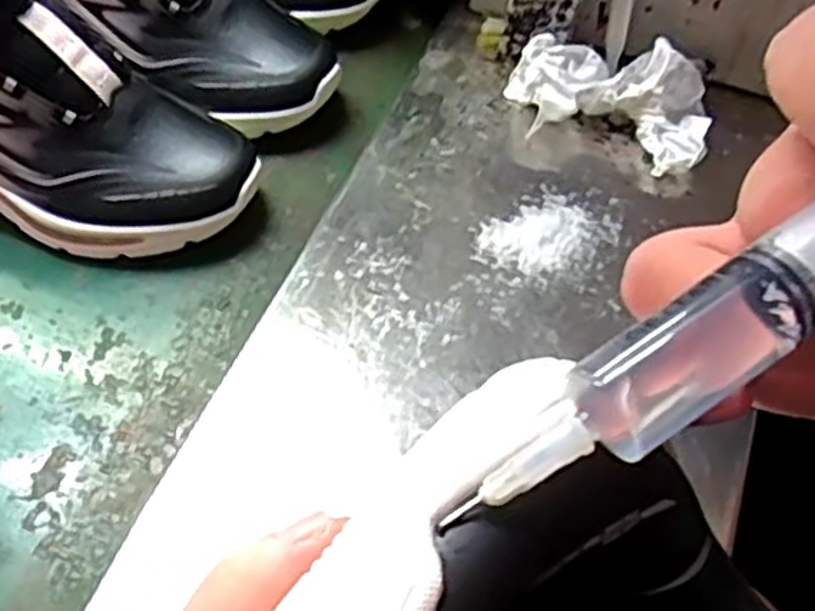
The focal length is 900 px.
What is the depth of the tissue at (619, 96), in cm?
53.0
